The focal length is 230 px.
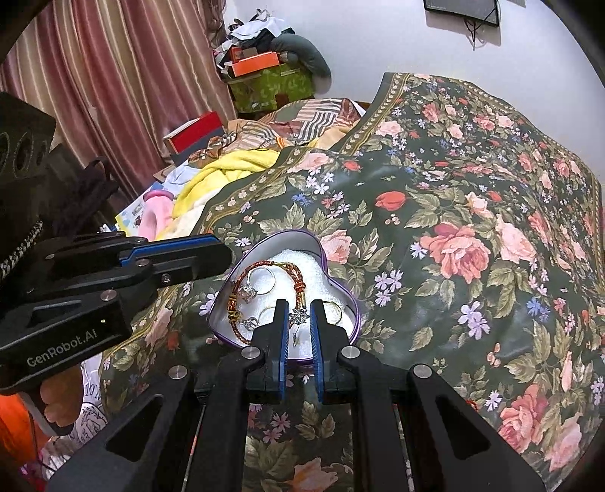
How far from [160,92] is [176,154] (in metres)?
0.78

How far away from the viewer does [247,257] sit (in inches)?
6.98

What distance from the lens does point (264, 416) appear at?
13.0 cm

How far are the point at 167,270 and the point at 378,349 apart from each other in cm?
14.1

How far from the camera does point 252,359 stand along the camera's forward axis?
7.5cm

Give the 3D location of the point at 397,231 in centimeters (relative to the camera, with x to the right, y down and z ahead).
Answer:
(8.7, -1.6, 18.2)

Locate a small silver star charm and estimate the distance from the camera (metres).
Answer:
[299,315], 0.151 metres

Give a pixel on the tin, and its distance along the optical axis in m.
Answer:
(303,242), 0.181 m

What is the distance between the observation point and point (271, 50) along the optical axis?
3.439 feet

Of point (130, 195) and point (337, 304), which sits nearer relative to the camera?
point (337, 304)

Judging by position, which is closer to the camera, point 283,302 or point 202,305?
point 283,302

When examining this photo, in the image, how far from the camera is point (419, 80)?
1.383 ft

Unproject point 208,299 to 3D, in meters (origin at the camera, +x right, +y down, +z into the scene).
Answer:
(-0.077, 0.044, 0.195)

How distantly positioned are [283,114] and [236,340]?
106.0 centimetres

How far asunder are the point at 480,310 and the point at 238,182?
0.32 m

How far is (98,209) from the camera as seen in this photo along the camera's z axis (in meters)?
0.96

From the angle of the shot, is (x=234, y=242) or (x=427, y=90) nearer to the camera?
(x=234, y=242)

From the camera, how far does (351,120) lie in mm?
813

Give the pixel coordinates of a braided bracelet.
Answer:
(265, 266)

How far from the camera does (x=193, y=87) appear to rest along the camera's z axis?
1271mm
